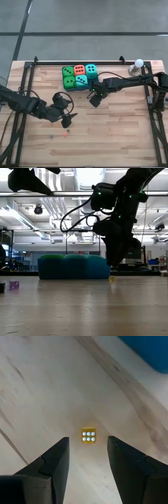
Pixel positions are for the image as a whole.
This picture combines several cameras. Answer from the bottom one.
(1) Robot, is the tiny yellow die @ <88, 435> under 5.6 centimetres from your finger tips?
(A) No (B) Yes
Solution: B
